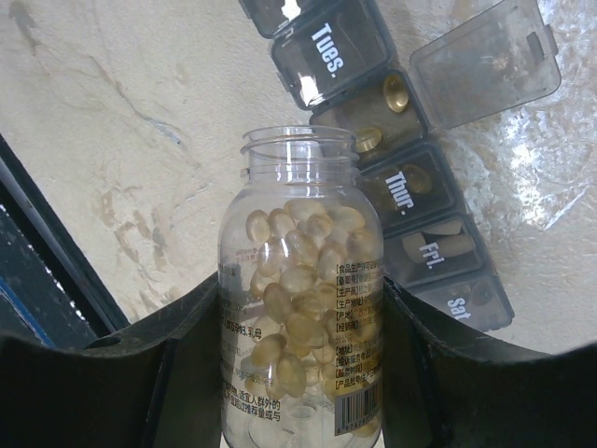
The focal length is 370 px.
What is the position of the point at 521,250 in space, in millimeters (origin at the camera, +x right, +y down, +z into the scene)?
(93, 9, 157)

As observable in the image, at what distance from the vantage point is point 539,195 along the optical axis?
14.5 cm

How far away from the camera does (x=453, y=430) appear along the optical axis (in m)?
0.068

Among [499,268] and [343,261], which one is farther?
[499,268]

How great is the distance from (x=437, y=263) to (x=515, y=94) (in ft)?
0.224

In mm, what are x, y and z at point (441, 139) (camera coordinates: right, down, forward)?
(55, -36, 148)

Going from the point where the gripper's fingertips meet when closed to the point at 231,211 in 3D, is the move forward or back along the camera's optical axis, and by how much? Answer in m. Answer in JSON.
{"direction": "back", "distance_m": 0.039}

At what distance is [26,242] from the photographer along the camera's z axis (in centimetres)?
26.3

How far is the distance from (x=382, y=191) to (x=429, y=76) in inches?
1.70

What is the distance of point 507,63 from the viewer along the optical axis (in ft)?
0.335

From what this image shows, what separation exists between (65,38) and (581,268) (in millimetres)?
264

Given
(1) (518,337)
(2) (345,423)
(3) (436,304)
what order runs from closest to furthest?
(2) (345,423) < (3) (436,304) < (1) (518,337)

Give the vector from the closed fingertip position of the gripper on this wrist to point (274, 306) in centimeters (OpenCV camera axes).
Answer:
(-0.7, 0.2, -5.3)

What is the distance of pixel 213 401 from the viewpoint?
0.344 feet

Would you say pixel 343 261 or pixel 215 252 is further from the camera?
pixel 215 252

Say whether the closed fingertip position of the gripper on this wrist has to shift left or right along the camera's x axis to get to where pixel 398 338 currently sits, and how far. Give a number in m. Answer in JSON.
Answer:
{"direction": "right", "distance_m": 0.026}

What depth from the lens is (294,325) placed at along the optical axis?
9.6 centimetres

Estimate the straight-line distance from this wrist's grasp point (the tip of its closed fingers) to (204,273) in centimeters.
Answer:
9.6

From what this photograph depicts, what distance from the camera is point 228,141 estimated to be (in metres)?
0.179

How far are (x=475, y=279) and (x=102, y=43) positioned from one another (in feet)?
0.666

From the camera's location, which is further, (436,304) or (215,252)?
(215,252)

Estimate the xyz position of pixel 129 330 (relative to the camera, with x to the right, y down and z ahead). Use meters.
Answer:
(-0.039, 0.022, 0.081)

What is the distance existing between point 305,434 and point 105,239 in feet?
0.660

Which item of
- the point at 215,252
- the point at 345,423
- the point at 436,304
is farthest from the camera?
the point at 215,252

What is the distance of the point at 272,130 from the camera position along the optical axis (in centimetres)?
10.3

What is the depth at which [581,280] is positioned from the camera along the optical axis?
15.5 cm

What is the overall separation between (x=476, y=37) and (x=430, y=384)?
95mm
